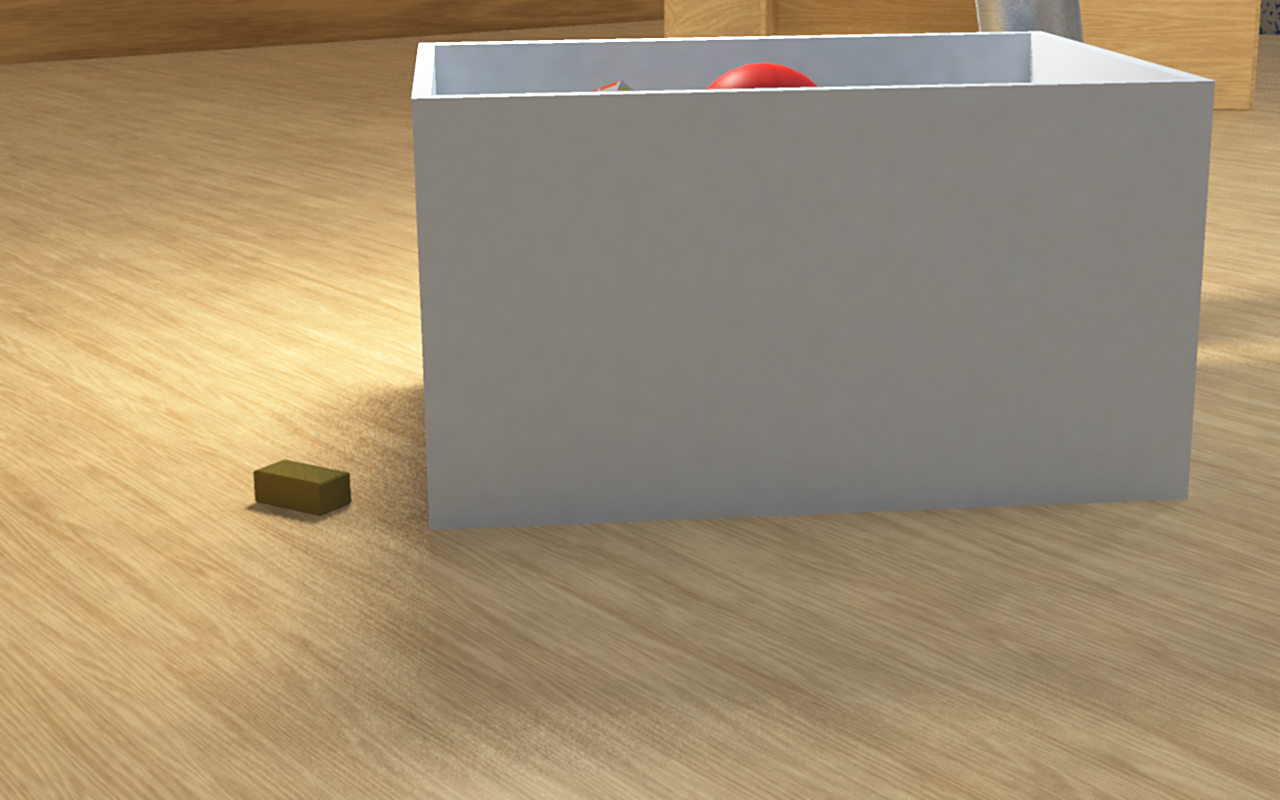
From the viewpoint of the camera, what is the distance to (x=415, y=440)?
1.167 m

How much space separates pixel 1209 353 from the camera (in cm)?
134.9

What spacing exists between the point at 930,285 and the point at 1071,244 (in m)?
0.075

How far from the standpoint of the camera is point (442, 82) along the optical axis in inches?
48.77

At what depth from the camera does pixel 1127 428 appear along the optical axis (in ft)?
3.385

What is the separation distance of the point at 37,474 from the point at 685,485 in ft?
1.228

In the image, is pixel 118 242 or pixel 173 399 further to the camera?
pixel 118 242

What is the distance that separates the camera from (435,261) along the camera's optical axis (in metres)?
0.974

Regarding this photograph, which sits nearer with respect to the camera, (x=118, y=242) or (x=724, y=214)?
(x=724, y=214)

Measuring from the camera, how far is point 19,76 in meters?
3.222

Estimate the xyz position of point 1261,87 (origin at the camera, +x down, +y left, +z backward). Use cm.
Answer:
(-45.6, -90.7, -287.8)

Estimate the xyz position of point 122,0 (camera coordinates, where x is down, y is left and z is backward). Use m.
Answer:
(-0.712, 0.923, -3.516)

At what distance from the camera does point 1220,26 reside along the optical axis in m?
2.588

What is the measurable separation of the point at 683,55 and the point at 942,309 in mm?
324

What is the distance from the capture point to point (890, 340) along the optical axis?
3.303ft

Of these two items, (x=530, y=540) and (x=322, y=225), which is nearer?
(x=530, y=540)

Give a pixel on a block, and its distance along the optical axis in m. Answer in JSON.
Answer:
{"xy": [302, 487], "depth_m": 1.035}

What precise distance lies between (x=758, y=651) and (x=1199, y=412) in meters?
0.471
